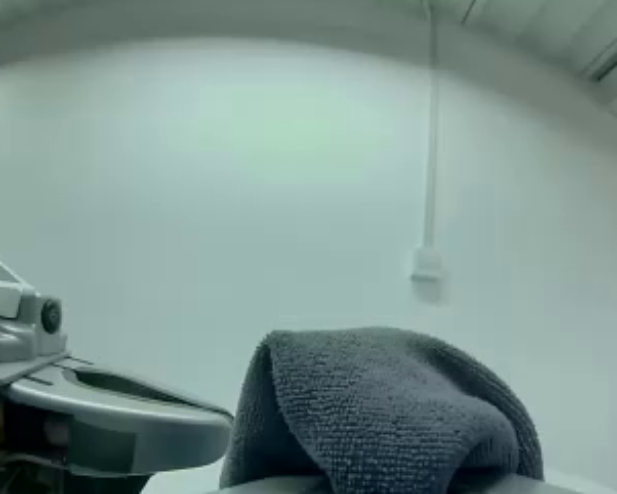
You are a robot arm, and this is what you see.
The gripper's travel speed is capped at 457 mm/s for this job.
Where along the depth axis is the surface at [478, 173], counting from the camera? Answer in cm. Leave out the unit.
100.3
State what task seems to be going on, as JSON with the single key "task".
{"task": "handling a cloth"}
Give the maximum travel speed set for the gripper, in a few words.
457 mm/s
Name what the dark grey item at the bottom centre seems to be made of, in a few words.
Textured fabric, like terry or microfibre
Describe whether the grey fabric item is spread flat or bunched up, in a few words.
Bunched up and draped
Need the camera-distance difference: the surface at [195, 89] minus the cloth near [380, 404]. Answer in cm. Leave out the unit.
105.8
